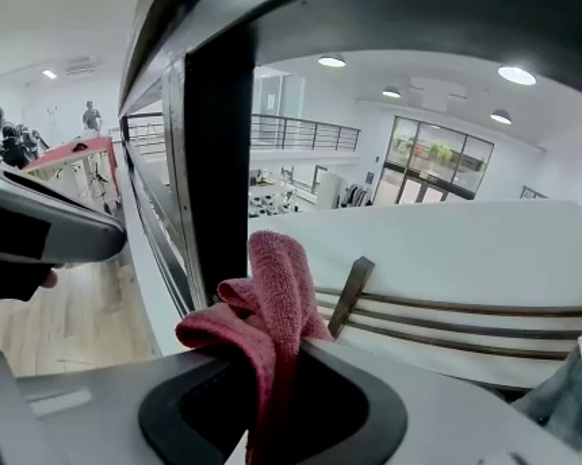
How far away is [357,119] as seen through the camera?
21.471ft

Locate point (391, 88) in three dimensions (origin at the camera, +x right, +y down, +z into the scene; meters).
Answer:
(2.654, -3.784, 4.442)

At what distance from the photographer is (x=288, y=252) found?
0.100 m

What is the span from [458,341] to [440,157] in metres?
6.168

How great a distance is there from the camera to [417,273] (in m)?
1.300

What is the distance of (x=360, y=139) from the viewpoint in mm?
6938

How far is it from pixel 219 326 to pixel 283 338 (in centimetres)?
2.9

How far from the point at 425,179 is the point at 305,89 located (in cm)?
450.7

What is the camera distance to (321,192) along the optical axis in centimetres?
806.9

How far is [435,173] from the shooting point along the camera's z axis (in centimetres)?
551.5

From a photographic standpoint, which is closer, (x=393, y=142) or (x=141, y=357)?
(x=141, y=357)

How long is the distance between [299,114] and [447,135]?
14.411 feet

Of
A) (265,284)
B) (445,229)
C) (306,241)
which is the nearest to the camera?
(265,284)

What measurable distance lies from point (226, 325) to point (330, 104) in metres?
6.776

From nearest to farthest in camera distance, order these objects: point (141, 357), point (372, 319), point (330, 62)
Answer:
point (141, 357) < point (372, 319) < point (330, 62)

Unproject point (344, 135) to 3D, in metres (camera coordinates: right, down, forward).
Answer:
(1.820, -3.283, 6.471)

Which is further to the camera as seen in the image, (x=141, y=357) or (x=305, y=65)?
(x=305, y=65)

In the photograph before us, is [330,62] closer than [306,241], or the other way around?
[306,241]

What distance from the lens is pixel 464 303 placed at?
3.442 feet

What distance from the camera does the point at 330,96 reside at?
209.70 inches

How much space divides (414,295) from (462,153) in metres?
5.980

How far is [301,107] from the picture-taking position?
16.325 feet

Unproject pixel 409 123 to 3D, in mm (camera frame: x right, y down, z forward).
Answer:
(3847, -3553, 5704)
